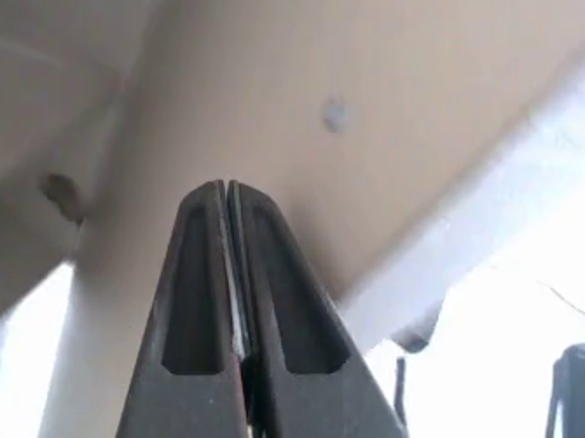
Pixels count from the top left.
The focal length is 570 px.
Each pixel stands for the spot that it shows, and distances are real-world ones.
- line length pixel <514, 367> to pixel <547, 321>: 0.20 m
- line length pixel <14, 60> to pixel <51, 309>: 0.39 m
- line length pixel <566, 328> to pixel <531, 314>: 0.11 m
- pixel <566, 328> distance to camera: 1.35 m
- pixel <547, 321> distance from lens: 1.32 m
